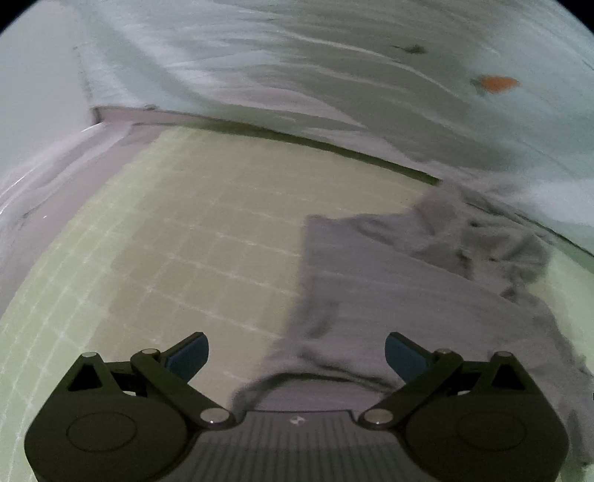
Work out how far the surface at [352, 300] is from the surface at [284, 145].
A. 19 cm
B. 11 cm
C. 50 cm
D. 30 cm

D. 30 cm

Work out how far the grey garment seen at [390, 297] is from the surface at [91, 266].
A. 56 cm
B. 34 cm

B. 34 cm

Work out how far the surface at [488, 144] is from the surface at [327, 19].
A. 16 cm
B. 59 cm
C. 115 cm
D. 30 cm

D. 30 cm

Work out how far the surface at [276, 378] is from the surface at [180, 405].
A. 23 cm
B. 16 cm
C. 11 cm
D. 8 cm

B. 16 cm

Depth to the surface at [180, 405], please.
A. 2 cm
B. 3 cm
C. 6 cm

C. 6 cm

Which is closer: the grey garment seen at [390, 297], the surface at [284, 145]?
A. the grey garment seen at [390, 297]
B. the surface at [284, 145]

A. the grey garment seen at [390, 297]

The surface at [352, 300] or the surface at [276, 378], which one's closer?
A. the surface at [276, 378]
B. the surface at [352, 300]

A. the surface at [276, 378]

